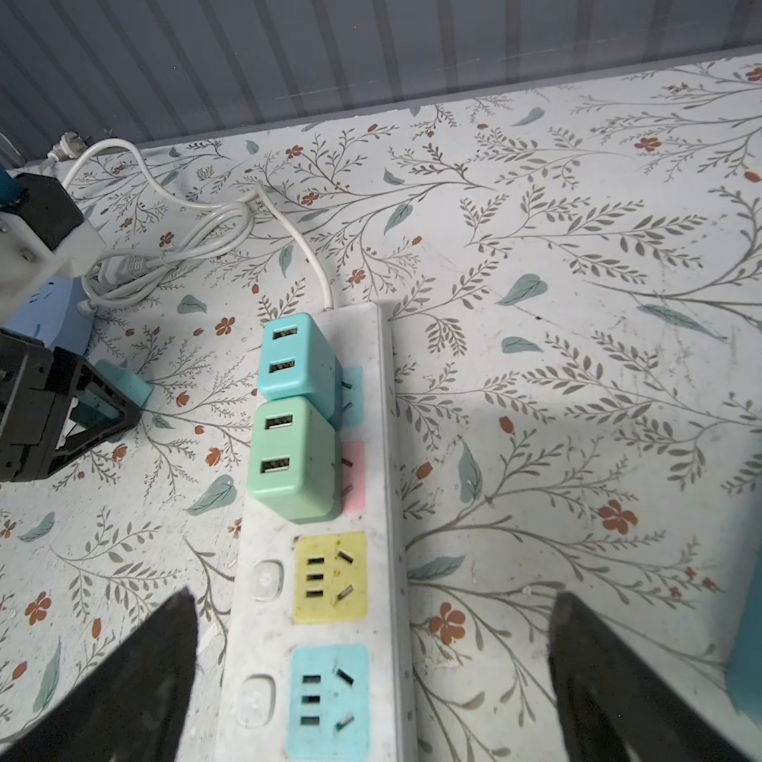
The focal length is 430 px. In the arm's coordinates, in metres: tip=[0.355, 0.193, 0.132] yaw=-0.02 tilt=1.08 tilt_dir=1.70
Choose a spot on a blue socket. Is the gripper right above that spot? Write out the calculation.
Blue socket: pixel (326, 699)
Where the gripper would land: (440, 647)
Offset right in the picture ~ -0.043 m
Offset up in the picture ~ -0.017 m
Picture right, in the arm's axes = (cos(yaw), sin(yaw)) = (cos(-0.02), sin(-0.02)) = (1.000, -0.020)
Picture up, in the arm's axes = (-sin(yaw), cos(yaw)) = (0.020, 1.000)
Move = offset right * picture right + offset up * picture up = -0.043 * (1.000, -0.020) + (-0.017) * (0.020, 1.000) = (-0.043, -0.016) m
Goal = tip + move = (0.355, 0.193) + (-0.043, -0.016) = (0.312, 0.177) m
Length of the move = sqrt((-0.043)**2 + (-0.016)**2) = 0.046 m
Lined up (within 0.02 m)? 0.046 >= 0.02, so no
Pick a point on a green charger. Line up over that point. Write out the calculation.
Green charger: pixel (291, 462)
Where the gripper would land: (440, 647)
Offset right in the picture ~ -0.043 m
Offset up in the picture ~ 0.056 m
Picture right, in the arm's axes = (cos(yaw), sin(yaw)) = (cos(-0.02), sin(-0.02)) = (1.000, -0.020)
Picture up, in the arm's axes = (-sin(yaw), cos(yaw)) = (0.020, 1.000)
Move = offset right * picture right + offset up * picture up = -0.043 * (1.000, -0.020) + 0.056 * (0.020, 1.000) = (-0.042, 0.057) m
Goal = tip + move = (0.355, 0.193) + (-0.042, 0.057) = (0.313, 0.250) m
Length of the move = sqrt((-0.042)**2 + 0.057**2) = 0.071 m
Lined up before the move (within 0.02 m)? 0.071 >= 0.02, so no
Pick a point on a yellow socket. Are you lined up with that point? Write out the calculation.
Yellow socket: pixel (331, 576)
Where the gripper would land: (440, 647)
Offset right in the picture ~ -0.043 m
Offset up in the picture ~ 0.025 m
Picture right, in the arm's axes = (cos(yaw), sin(yaw)) = (cos(-0.02), sin(-0.02)) = (1.000, -0.020)
Picture up, in the arm's axes = (-sin(yaw), cos(yaw)) = (0.020, 1.000)
Move = offset right * picture right + offset up * picture up = -0.043 * (1.000, -0.020) + 0.025 * (0.020, 1.000) = (-0.042, 0.026) m
Goal = tip + move = (0.355, 0.193) + (-0.042, 0.026) = (0.313, 0.219) m
Length of the move = sqrt((-0.042)**2 + 0.026**2) = 0.049 m
Lined up (within 0.02 m)? 0.049 >= 0.02, so no
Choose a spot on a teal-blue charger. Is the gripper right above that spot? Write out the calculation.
Teal-blue charger: pixel (294, 359)
Where the gripper would land: (440, 647)
Offset right in the picture ~ -0.045 m
Offset up in the picture ~ 0.101 m
Picture right, in the arm's axes = (cos(yaw), sin(yaw)) = (cos(-0.02), sin(-0.02)) = (1.000, -0.020)
Picture up, in the arm's axes = (-sin(yaw), cos(yaw)) = (0.020, 1.000)
Move = offset right * picture right + offset up * picture up = -0.045 * (1.000, -0.020) + 0.101 * (0.020, 1.000) = (-0.043, 0.102) m
Goal = tip + move = (0.355, 0.193) + (-0.043, 0.102) = (0.312, 0.295) m
Length of the move = sqrt((-0.043)**2 + 0.102**2) = 0.111 m
Lined up (within 0.02 m)? 0.111 >= 0.02, so no
